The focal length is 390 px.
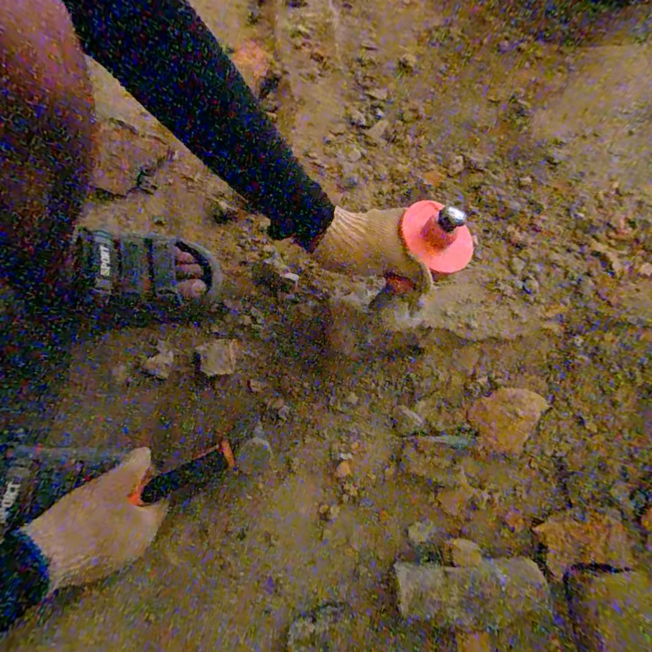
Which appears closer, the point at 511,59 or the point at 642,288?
the point at 642,288

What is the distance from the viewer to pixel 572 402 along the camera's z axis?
1.650ft

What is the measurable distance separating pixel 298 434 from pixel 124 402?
0.222 meters

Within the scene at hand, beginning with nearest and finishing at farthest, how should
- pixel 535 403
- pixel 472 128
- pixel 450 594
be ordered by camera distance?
pixel 450 594 → pixel 535 403 → pixel 472 128

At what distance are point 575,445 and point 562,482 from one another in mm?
50

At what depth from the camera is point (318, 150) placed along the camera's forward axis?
1.857ft

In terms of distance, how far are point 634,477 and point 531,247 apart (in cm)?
31.9

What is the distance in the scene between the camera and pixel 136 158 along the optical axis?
0.568 metres

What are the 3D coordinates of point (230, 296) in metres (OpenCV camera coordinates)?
(-0.133, -0.041, 0.539)

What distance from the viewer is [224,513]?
0.466 metres

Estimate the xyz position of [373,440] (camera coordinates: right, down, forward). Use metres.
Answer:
(0.061, 0.146, 0.493)

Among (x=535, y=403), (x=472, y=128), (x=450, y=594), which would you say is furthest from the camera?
(x=472, y=128)

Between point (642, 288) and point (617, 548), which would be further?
point (642, 288)

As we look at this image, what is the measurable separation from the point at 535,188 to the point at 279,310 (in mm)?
432

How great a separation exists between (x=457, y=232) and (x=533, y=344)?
9.37 inches

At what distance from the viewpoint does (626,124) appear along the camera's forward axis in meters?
0.623

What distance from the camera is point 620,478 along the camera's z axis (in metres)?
0.477

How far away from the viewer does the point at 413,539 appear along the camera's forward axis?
0.447 m

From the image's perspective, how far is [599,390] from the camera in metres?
0.507

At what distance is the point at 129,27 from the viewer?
311 mm

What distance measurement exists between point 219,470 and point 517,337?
16.30 inches

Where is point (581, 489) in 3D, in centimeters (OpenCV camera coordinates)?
(31.1, 19.9, 47.1)
